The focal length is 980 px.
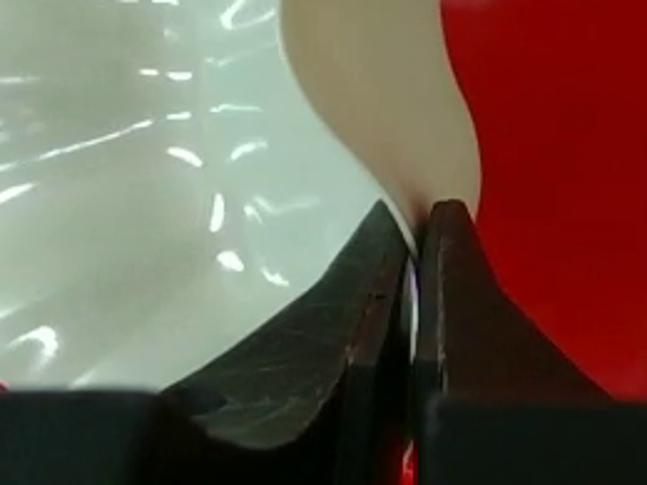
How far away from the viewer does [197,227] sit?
19.8cm

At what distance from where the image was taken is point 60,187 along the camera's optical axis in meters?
0.207

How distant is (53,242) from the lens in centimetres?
20.5

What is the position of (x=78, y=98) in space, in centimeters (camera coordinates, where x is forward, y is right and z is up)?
(20.7, -5.0, 3.0)

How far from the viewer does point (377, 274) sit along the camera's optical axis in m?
0.110

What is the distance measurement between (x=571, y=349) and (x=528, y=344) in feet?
0.684

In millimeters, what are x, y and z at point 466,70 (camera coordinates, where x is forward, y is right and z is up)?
(307, 46, 55)

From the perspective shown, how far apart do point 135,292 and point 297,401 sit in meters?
0.128

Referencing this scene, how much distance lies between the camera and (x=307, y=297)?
10.4 centimetres

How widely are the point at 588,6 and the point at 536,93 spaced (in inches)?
1.22

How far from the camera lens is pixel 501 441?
0.033 meters

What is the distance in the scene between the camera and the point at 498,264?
0.303 m

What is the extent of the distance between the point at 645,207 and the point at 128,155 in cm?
14.6

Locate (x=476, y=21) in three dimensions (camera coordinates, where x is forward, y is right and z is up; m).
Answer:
(0.303, 0.049, 0.070)

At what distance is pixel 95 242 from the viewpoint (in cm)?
20.3

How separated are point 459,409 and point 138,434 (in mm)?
11

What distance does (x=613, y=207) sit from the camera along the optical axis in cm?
27.7
